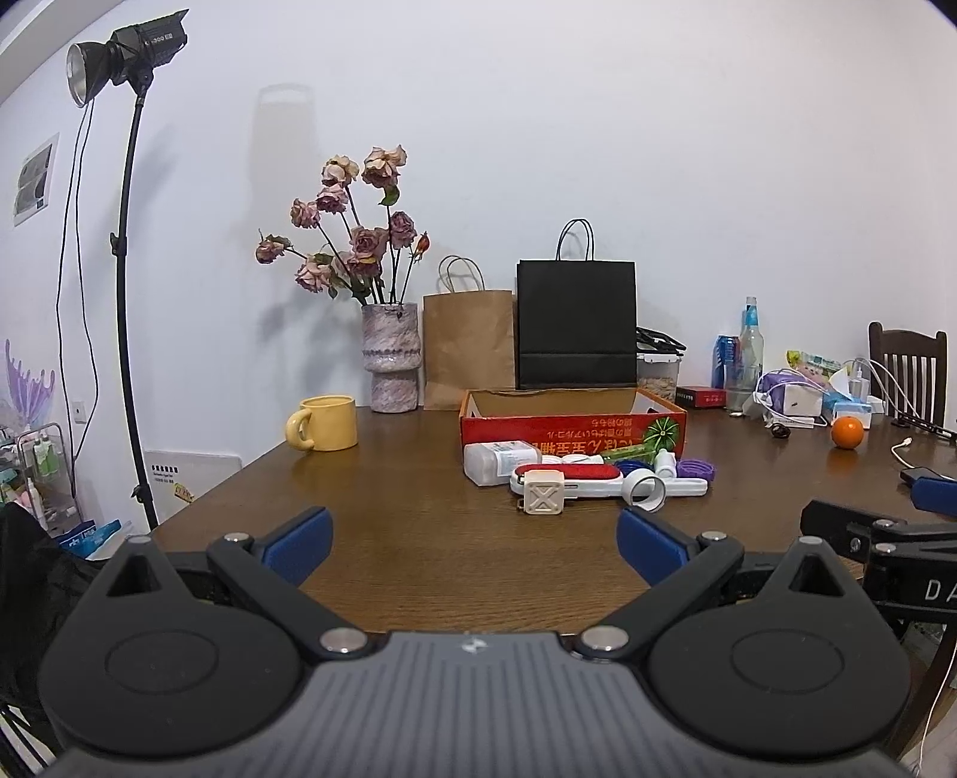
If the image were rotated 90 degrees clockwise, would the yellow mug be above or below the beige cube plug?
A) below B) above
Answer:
B) above
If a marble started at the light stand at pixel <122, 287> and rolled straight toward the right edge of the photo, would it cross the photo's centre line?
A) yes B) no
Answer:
A) yes
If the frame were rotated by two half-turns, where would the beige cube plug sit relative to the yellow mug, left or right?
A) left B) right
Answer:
B) right
